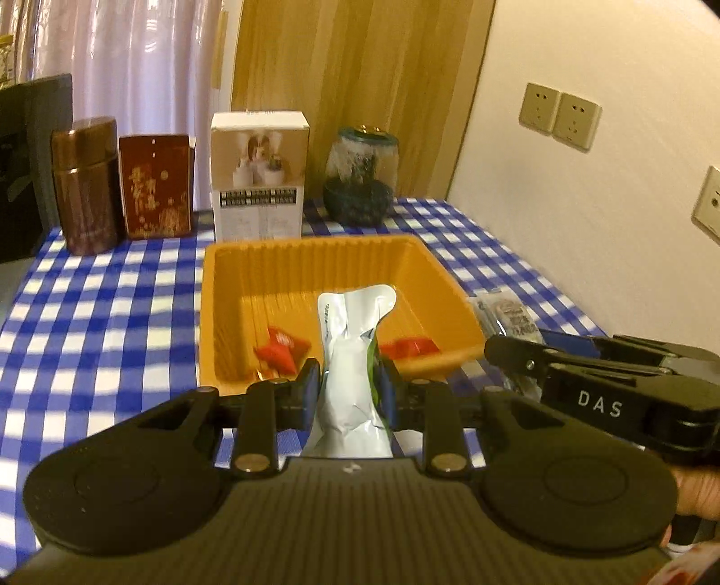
### Depth of the desk located at (90, 324) from the viewer? Tell me briefly.
Close to 0.303 metres.

### Is the distance from the camera to the tray located at (450, 293) greater than the distance to the box located at (259, 176)?
No

### How long would a straight line from the desk located at (90, 324) to the tin located at (155, 185) be? Tell me briefly.
~0.220 metres

### How far into the scene is the jar located at (360, 178), counting from the camera? Tell me briefly.
About 0.525 metres.

### Calculate the distance from the tray located at (450, 293) to the canister located at (85, 185). Tell me briefly.
~0.505 metres

### Where along the depth axis is the tin located at (155, 185), counting from the camera? Tell me briefly.
0.412 metres from the camera.

